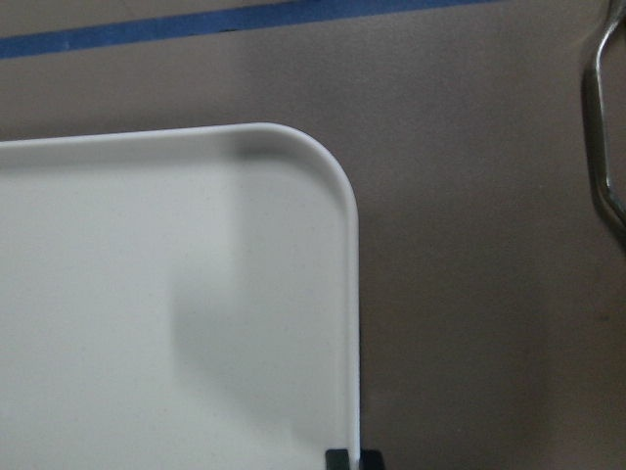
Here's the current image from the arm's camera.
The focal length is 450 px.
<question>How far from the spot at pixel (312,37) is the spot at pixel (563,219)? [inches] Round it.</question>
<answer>5 inches</answer>
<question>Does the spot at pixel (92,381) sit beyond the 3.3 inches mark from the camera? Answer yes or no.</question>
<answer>yes</answer>
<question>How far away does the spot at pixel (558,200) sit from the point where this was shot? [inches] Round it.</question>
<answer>7 inches</answer>
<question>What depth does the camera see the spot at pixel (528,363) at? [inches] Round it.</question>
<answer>7 inches</answer>
